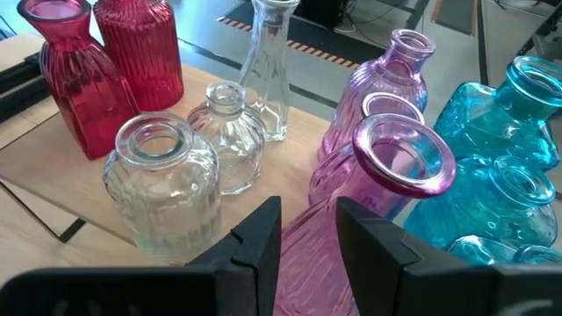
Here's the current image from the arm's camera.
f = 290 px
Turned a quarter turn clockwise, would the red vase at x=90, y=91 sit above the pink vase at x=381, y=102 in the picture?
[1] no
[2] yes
[2]
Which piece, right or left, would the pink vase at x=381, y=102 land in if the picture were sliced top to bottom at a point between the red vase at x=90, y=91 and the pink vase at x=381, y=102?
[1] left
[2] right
[2]
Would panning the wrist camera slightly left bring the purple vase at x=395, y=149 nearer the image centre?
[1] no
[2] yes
[1]
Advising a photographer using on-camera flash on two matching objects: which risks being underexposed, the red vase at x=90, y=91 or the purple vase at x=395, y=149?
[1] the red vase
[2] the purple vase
[1]
